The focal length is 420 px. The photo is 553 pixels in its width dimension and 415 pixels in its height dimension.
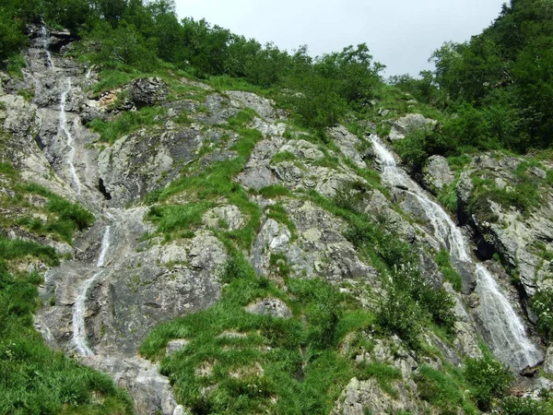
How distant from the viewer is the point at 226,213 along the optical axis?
24.8m

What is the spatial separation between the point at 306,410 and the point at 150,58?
38342mm

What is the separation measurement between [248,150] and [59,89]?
63.0 feet

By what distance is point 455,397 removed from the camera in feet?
52.4

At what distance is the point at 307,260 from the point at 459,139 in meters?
22.5

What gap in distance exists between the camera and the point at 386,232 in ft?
84.2

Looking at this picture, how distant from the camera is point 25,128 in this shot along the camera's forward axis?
29156mm

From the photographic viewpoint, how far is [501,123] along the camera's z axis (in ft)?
124

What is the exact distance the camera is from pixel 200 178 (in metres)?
28.2

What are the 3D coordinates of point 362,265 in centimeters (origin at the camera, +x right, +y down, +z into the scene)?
(454, 304, 2214)

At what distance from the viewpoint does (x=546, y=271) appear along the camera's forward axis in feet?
80.3

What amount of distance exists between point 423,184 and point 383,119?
1240 centimetres

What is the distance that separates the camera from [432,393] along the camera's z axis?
51.9 ft

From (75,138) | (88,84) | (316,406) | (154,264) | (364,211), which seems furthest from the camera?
(88,84)

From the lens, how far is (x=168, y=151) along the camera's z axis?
30.6 meters

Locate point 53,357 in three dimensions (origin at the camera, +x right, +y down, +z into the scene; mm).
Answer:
(-7438, 5005, 14039)

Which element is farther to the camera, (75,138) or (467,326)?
(75,138)

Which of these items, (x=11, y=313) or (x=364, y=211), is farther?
(x=364, y=211)

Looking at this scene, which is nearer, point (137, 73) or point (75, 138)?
point (75, 138)

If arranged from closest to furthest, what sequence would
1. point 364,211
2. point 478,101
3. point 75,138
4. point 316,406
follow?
1. point 316,406
2. point 364,211
3. point 75,138
4. point 478,101

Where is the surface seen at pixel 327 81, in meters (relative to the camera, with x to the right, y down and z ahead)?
(5.71, -14.04, 46.88)

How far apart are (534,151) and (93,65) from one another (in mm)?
42456

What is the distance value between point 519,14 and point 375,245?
149 feet
